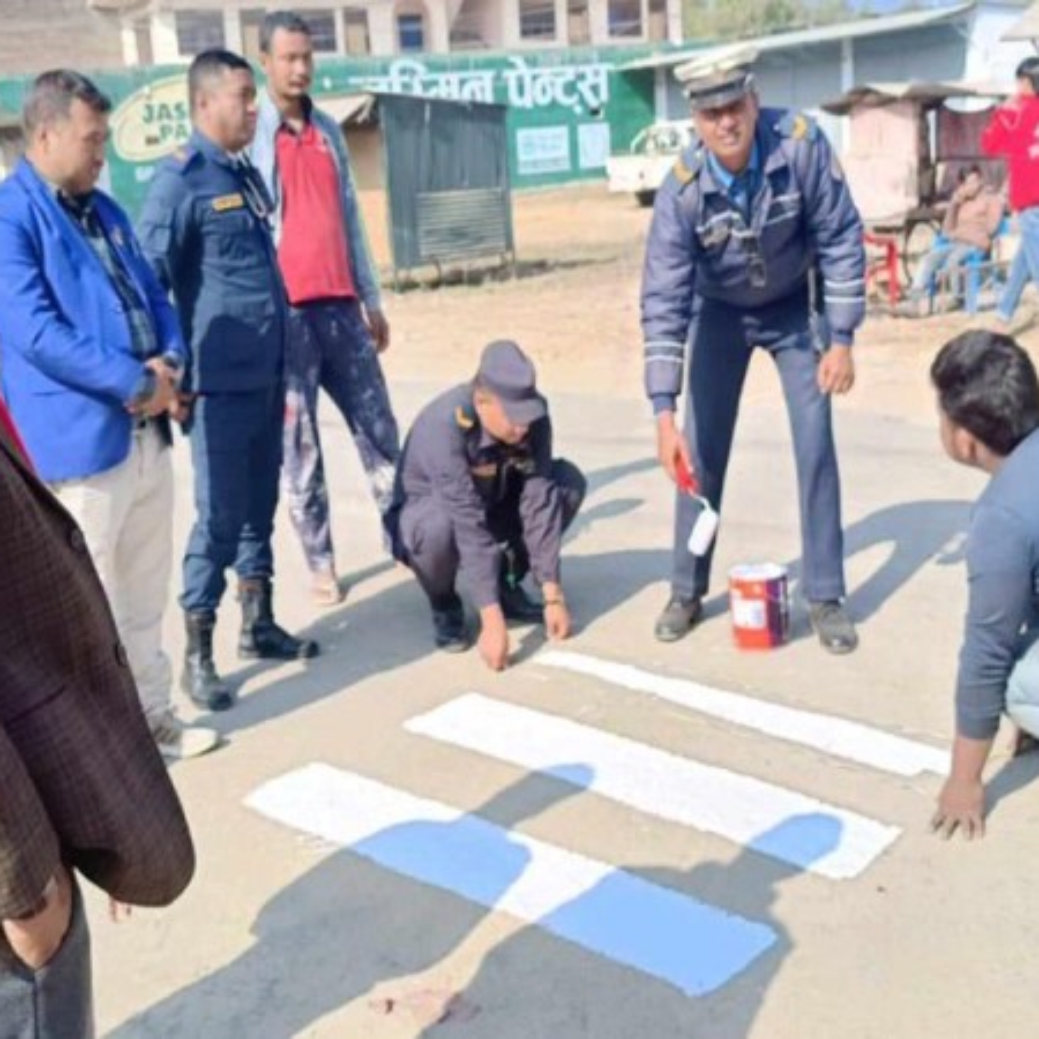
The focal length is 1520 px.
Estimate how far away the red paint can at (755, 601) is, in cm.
518.8
